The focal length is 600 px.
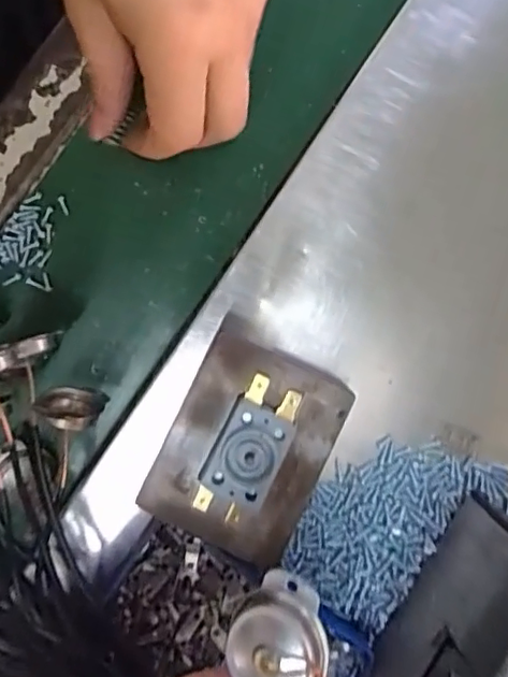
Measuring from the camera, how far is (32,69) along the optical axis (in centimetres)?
28.0

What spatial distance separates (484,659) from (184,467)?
0.418 ft

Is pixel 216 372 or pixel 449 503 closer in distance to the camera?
pixel 216 372

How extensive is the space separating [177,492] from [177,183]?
0.142m

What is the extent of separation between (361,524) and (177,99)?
205 millimetres

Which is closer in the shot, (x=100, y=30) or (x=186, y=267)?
(x=100, y=30)

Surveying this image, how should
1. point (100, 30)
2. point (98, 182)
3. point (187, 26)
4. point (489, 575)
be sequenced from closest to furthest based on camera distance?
1. point (187, 26)
2. point (100, 30)
3. point (489, 575)
4. point (98, 182)

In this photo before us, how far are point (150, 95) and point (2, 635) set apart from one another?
0.754 ft

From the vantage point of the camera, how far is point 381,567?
29.9 cm

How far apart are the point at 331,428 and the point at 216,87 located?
5.85 inches

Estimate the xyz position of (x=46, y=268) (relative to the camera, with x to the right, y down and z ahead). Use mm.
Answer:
(-103, -37, 296)

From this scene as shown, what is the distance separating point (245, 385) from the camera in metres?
0.261

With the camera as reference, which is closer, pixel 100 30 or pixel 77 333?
pixel 100 30

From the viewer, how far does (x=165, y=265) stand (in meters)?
0.300

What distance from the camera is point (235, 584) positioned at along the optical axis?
0.291 m

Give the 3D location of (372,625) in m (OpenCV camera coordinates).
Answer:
(0.053, 0.123, 0.302)

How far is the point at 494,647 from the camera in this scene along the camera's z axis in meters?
0.237

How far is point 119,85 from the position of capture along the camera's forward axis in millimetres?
241

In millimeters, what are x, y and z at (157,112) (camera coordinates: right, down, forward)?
(-39, -89, 223)

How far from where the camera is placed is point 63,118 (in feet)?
0.928

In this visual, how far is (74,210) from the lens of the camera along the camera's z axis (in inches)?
11.54

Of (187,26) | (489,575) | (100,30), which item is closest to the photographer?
(187,26)

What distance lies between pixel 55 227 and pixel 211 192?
79 millimetres
